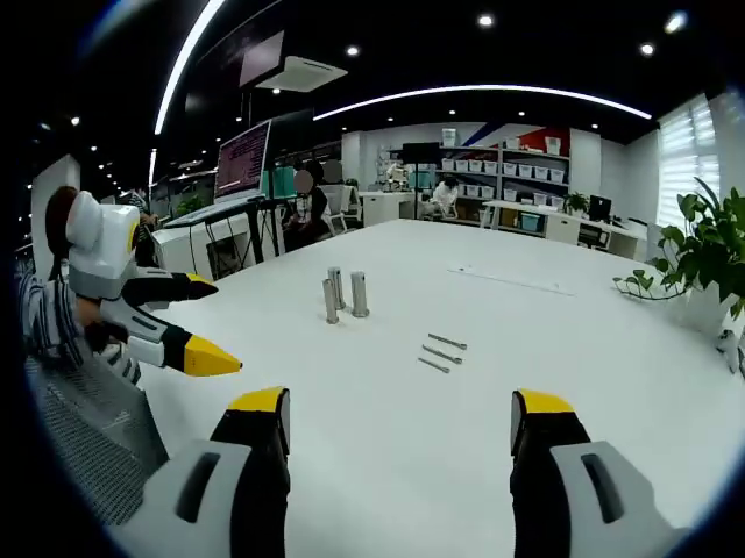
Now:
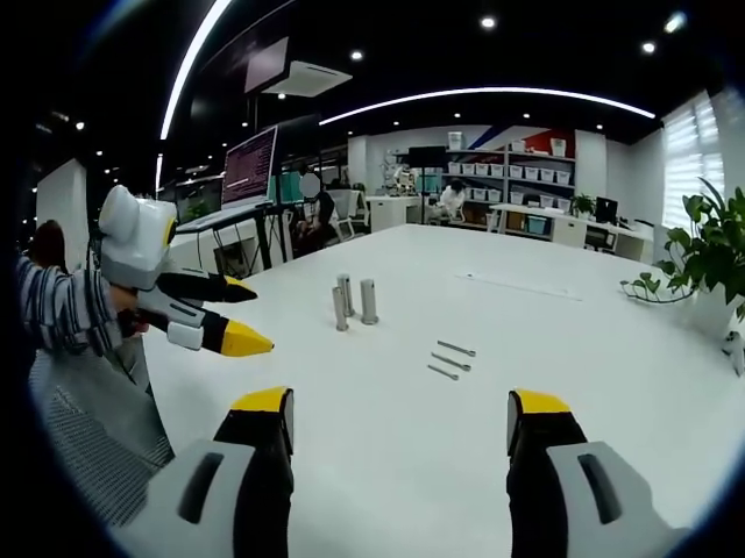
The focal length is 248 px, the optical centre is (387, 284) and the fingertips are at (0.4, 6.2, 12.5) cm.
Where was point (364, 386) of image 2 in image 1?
[355, 380]
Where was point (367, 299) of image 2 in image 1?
[358, 291]
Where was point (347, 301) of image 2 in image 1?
[338, 294]
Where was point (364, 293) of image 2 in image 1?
[355, 286]
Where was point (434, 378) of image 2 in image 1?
[426, 372]
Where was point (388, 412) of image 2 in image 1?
[379, 406]
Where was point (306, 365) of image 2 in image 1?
[298, 360]
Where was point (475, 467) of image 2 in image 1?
[469, 464]
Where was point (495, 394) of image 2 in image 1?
[488, 388]
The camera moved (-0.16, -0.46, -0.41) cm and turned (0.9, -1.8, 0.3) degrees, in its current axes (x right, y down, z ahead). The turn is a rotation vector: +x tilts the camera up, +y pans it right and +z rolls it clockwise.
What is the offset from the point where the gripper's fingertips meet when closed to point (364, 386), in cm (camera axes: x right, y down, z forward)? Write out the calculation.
In image 1: (355, 380)
Lens distortion: small
With the camera's turn undone = (355, 380) rotated by (-0.9, 1.8, -0.3) degrees = (363, 384)
Parallax in y = 384 - 386 = -2 px, too small to triangulate
Estimated depth ≈ 24.0 cm
Right of the camera ≈ -2.3 cm
Down from the camera ≈ 10.6 cm
From the fingertips = (right, down, depth) - fingertips = (-2.3, 10.6, 24.0) - (0.4, 6.2, 12.5) = (-2.7, 4.4, 11.5) cm
Between the fingers? no
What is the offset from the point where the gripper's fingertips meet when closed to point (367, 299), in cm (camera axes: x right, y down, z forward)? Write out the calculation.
In image 1: (358, 291)
Lens distortion: small
With the camera's turn undone = (358, 291) rotated by (-0.9, 1.8, -0.3) degrees = (366, 295)
Parallax in y = 295 - 299 = -4 px, too small to triangulate
Estimated depth ≈ 34.6 cm
Right of the camera = (x - centre x) × depth / focal length = (367 - 387) × 34.6 / 248 = -2.8 cm
Down from the camera = (y - centre y) × depth / focal length = (299 - 284) × 34.6 / 248 = 2.1 cm
From the fingertips = (right, down, depth) - fingertips = (-2.8, 2.1, 34.6) - (0.4, 6.2, 12.5) = (-3.2, -4.1, 22.1) cm
Between the fingers? no
